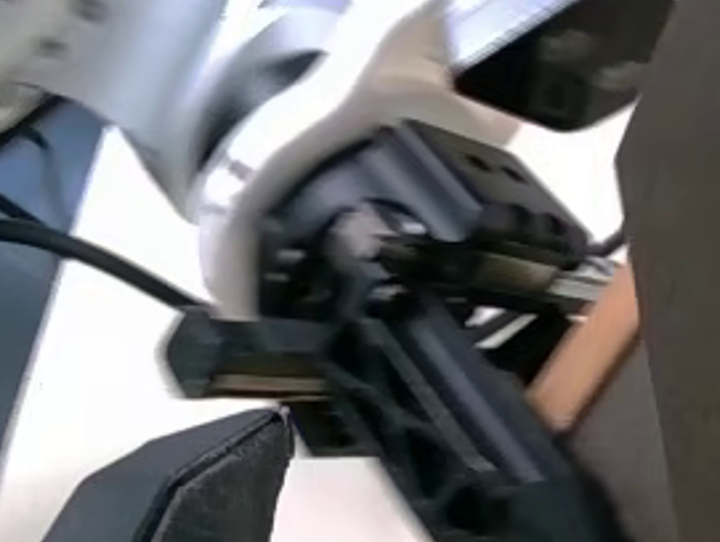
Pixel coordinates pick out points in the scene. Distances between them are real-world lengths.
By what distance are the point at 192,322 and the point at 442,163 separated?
0.048m

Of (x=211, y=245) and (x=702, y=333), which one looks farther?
(x=211, y=245)

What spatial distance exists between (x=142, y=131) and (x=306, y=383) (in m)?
0.086

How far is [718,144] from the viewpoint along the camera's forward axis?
110mm

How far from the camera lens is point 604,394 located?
5.99 inches

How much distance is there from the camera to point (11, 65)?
0.228 m

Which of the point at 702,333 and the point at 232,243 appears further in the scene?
the point at 232,243

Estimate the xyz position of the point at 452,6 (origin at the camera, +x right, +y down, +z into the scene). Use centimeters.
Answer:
(1.5, -4.3, 17.2)

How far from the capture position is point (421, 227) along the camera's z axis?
0.563ft

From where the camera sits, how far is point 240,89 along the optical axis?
222mm

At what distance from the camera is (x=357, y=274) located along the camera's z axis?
0.170 metres

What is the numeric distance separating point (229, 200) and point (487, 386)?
57 millimetres

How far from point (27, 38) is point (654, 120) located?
150 mm

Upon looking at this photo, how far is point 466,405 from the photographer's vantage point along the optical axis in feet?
0.518

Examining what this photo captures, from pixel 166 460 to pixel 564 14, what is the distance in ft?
0.392

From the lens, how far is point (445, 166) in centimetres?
17.7

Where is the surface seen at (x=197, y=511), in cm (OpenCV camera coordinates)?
(-1.2, 1.8, 7.8)

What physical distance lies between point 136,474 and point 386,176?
3.98 inches

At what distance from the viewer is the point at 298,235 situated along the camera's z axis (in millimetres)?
183

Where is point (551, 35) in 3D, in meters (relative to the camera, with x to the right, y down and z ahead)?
(0.033, -0.041, 0.182)

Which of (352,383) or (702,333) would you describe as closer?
(702,333)
